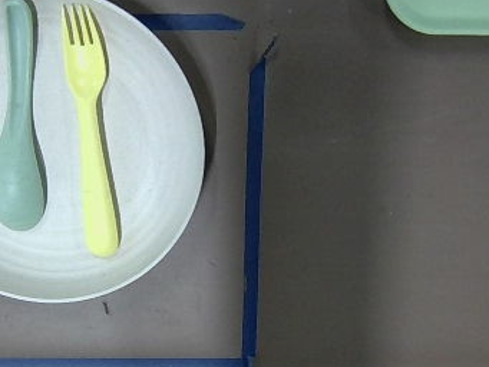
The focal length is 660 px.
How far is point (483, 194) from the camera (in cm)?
44.8
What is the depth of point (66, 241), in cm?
45.2
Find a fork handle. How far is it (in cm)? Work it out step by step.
Location: (99, 215)
Edges: (85, 105), (104, 256)
Span in pixels = sqrt((104 - 85)**2 + (256 - 105)**2) = 152 px
True span ~ 10.0 cm
Distance from the camera = focal length * true span / span in pixels = 660 * 10.0 / 152 = 43.4 cm
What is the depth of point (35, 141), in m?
0.436
